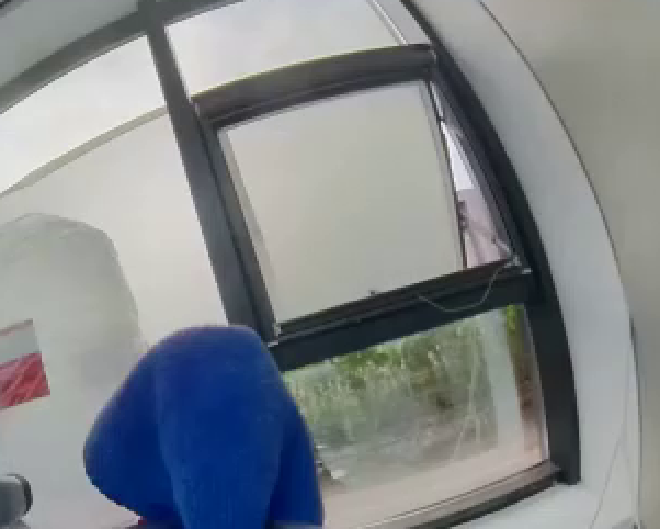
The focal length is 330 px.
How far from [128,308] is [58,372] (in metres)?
0.151

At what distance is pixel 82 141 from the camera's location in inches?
42.03

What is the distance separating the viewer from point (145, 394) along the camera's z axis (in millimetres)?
85

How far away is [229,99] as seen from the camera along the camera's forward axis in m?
1.106

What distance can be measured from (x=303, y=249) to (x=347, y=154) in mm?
385

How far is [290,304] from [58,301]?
879mm

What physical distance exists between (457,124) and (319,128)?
481mm

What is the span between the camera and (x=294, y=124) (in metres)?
1.244

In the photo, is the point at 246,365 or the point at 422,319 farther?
the point at 422,319

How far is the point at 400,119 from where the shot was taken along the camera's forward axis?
131.7 centimetres

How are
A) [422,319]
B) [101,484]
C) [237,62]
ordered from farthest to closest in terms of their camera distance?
1. [237,62]
2. [422,319]
3. [101,484]

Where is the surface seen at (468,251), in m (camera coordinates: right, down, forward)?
(0.540, -0.064, 1.354)

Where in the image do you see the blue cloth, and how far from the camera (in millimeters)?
(207, 448), 75 millimeters

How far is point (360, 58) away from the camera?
1205mm

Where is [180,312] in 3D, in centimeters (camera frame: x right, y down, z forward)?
(-46.5, 14.0, 96.8)

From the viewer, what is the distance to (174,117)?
3.349 feet

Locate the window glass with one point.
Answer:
(356, 198)

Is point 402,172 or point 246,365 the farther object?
point 402,172

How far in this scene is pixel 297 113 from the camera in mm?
1251
